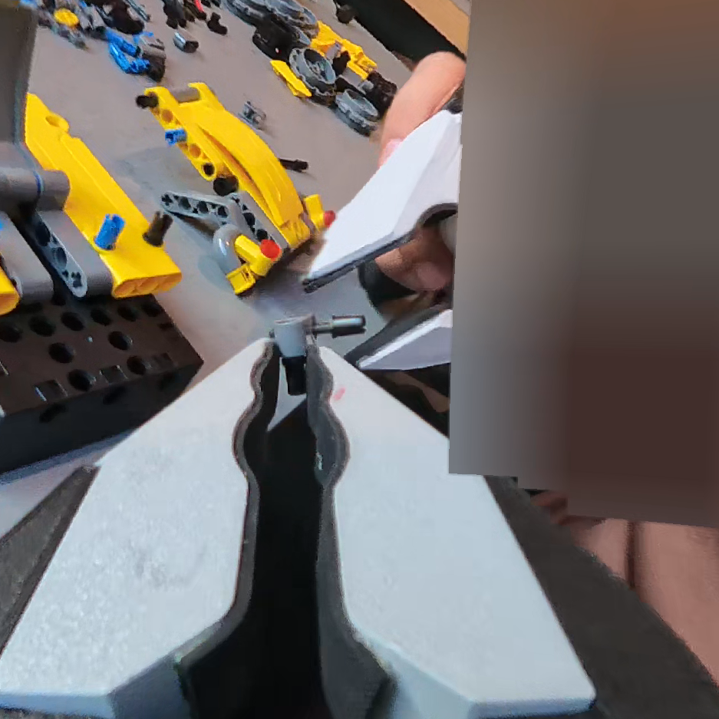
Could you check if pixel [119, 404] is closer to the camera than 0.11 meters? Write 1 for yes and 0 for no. 0
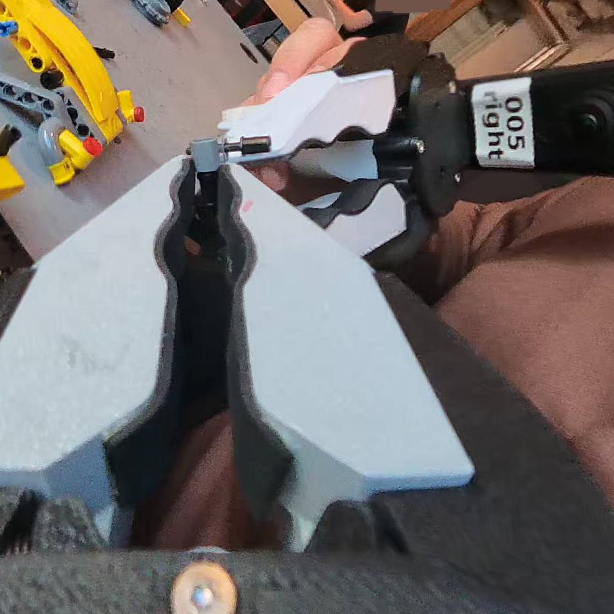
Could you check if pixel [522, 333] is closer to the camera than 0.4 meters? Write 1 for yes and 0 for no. 1
